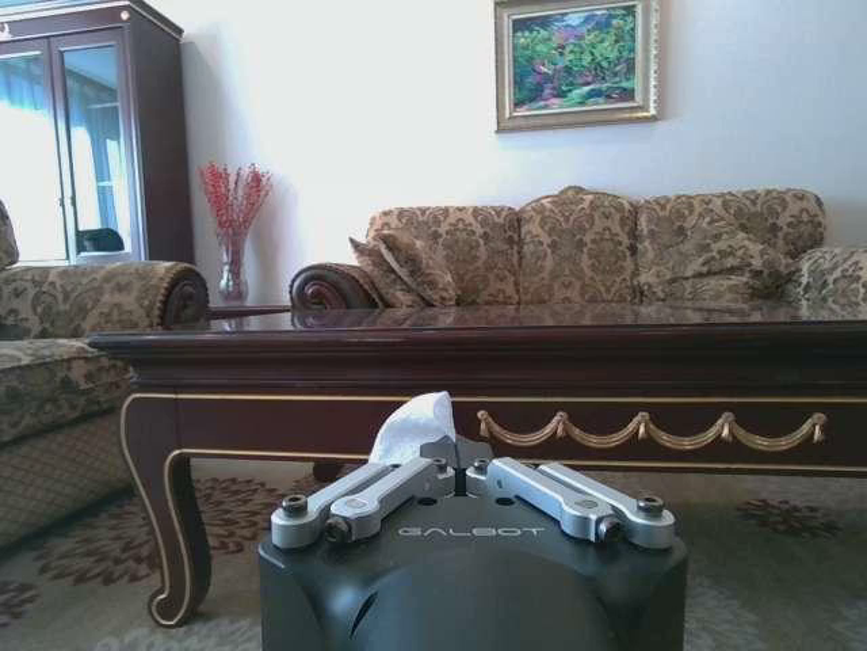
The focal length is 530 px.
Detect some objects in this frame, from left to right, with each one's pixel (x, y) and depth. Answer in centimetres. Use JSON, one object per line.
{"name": "brown floral cushion", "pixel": [44, 383], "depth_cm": 114.9}
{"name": "brown floral sofa", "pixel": [61, 398], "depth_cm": 119.3}
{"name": "dark wooden cabinet", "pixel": [94, 167], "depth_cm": 281.6}
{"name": "glass vase", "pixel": [232, 286], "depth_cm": 291.7}
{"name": "red decorative branch", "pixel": [235, 200], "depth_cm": 293.1}
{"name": "brown floral cushion", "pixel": [394, 292], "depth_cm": 211.1}
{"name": "brown floral cushion", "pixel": [421, 270], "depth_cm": 210.9}
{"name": "brown floral cushion", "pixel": [478, 246], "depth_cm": 250.0}
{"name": "framed painting", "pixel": [560, 63], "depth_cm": 266.9}
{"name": "brown floral sofa", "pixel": [573, 244], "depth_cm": 244.1}
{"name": "brown floral cushion", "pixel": [579, 244], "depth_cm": 243.7}
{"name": "brown floral cushion", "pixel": [703, 257], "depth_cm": 217.8}
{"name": "patterned carpet", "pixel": [778, 563], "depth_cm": 104.3}
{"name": "brown floral cushion", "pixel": [790, 221], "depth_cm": 224.0}
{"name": "brown floral cushion", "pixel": [837, 275], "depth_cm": 183.9}

